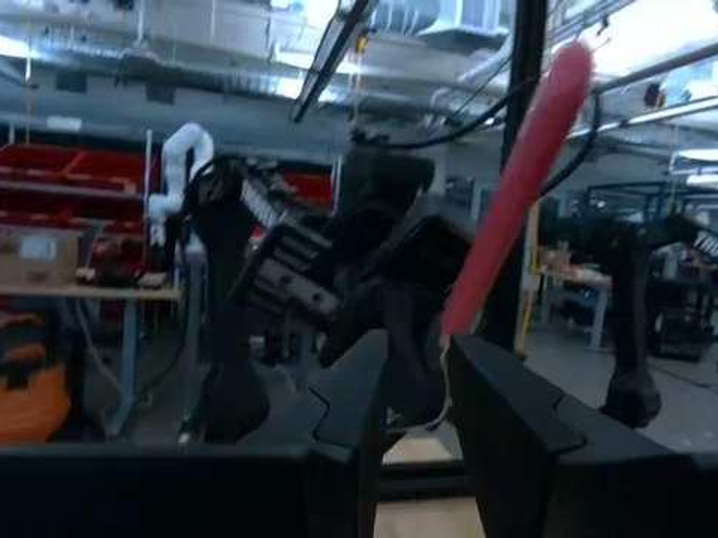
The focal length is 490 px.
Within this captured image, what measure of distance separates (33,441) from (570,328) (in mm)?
5061

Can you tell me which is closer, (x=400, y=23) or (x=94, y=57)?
(x=400, y=23)

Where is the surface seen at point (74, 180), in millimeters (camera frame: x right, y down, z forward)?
(-2155, -674, 3768)

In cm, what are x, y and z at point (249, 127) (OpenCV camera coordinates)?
(-107.5, -139.3, 484.2)

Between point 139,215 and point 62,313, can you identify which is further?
point 139,215

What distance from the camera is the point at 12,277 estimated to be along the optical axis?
2.345m

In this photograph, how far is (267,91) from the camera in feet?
15.920

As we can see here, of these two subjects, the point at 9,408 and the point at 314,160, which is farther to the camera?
the point at 314,160

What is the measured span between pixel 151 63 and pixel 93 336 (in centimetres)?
261.2

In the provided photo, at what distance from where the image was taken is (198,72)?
180.63 inches

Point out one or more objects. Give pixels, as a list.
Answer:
- red handle (477, 299)

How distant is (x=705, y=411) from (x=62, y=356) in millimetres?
4175

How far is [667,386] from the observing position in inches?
155.61

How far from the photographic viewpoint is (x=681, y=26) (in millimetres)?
3557

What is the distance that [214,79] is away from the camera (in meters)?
4.684

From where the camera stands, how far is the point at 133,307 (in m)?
2.720

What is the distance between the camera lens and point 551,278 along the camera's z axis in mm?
5445

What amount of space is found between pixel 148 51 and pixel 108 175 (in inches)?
46.64
